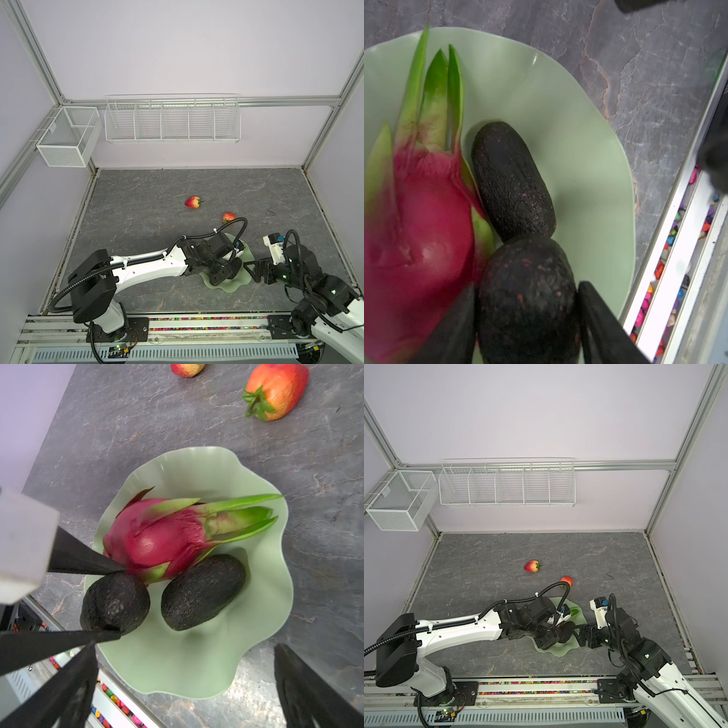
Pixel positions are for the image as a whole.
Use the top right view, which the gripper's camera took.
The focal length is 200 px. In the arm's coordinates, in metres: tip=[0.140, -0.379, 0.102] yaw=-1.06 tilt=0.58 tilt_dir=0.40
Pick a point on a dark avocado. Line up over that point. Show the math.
Dark avocado: at (513, 182)
Where the gripper would land: (521, 297)
Gap right in the image ≈ -0.002 m
Gap up in the image ≈ 0.053 m
Image right, in the arm's axes = (cos(yaw), sin(yaw)) = (cos(-1.06), sin(-1.06)) = (0.489, -0.872)
Image up, in the arm's axes = (-sin(yaw), cos(yaw)) = (0.872, 0.489)
Move = gap right × image right + gap up × image up = -0.002 × (0.489, -0.872) + 0.053 × (0.872, 0.489) = (0.045, 0.028) m
New position = tip + move = (0.140, -0.379) + (0.045, 0.028) = (0.185, -0.351) m
Length of the move = √(0.045² + 0.028²) = 0.053 m
Lined up to begin with (within 0.02 m)? 0.053 ≥ 0.02, so no
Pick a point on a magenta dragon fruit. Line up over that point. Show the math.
Magenta dragon fruit: at (405, 246)
Where the gripper would land: (521, 297)
Gap right in the image ≈ -0.052 m
Gap up in the image ≈ 0.022 m
Image right, in the arm's axes = (cos(yaw), sin(yaw)) = (cos(-1.06), sin(-1.06)) = (0.489, -0.872)
Image up, in the arm's axes = (-sin(yaw), cos(yaw)) = (0.872, 0.489)
Move = gap right × image right + gap up × image up = -0.052 × (0.489, -0.872) + 0.022 × (0.872, 0.489) = (-0.006, 0.056) m
New position = tip + move = (0.140, -0.379) + (-0.006, 0.056) = (0.134, -0.323) m
Length of the move = √((-0.006)² + 0.056²) = 0.056 m
Lined up to begin with (within 0.02 m)? 0.056 ≥ 0.02, so no
